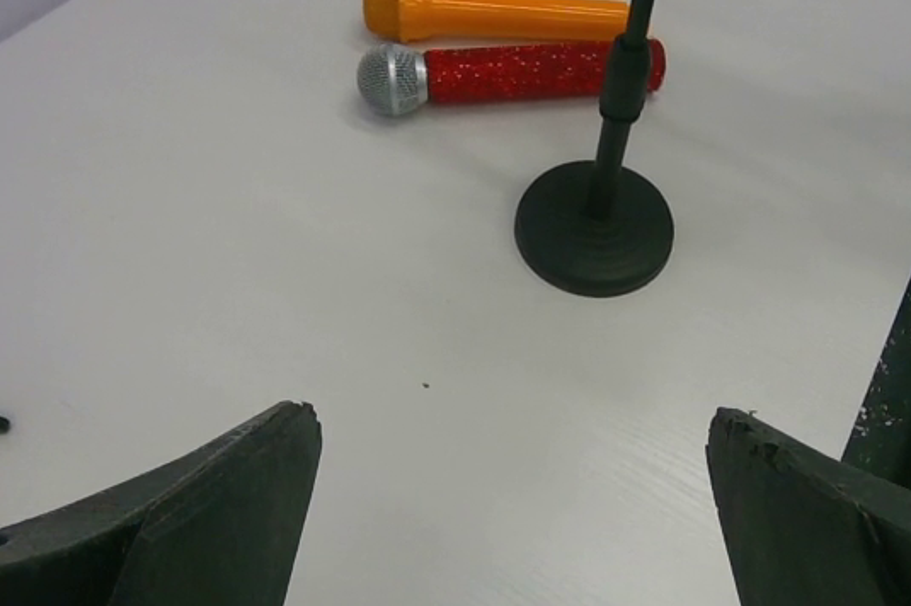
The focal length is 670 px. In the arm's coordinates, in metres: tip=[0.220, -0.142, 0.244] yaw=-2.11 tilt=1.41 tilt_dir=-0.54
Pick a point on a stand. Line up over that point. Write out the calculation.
Stand: pixel (595, 228)
Spot straight below the gripper: (508, 597)
Offset right in the image: about 0.055 m
Offset up in the image: about 0.228 m
Image right, in the arm's axes = (cos(yaw), sin(yaw)) = (cos(-2.11), sin(-2.11)) = (-0.513, -0.858)
Image up, in the arm's axes = (-sin(yaw), cos(yaw)) = (0.858, -0.513)
Move = offset right * image right + offset up * image up = 0.055 * (-0.513, -0.858) + 0.228 * (0.858, -0.513) = (0.167, -0.164) m
New position = tip + move = (0.220, -0.142) + (0.167, -0.164) = (0.387, -0.306) m
Length of the move = sqrt(0.167^2 + (-0.164)^2) = 0.234 m
Lined up before the move (within 0.02 m)? 0.234 >= 0.02, so no
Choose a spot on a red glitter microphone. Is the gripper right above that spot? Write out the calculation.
Red glitter microphone: pixel (516, 74)
Spot straight below the gripper: (508, 597)
Offset right in the image: about 0.002 m
Offset up in the image: about 0.360 m
Image right, in the arm's axes = (cos(yaw), sin(yaw)) = (cos(-2.11), sin(-2.11)) = (-0.513, -0.858)
Image up, in the arm's axes = (-sin(yaw), cos(yaw)) = (0.858, -0.513)
Move = offset right * image right + offset up * image up = 0.002 * (-0.513, -0.858) + 0.360 * (0.858, -0.513) = (0.308, -0.186) m
New position = tip + move = (0.220, -0.142) + (0.308, -0.186) = (0.528, -0.328) m
Length of the move = sqrt(0.308^2 + (-0.186)^2) = 0.360 m
Lined up (within 0.02 m)? 0.360 >= 0.02, so no
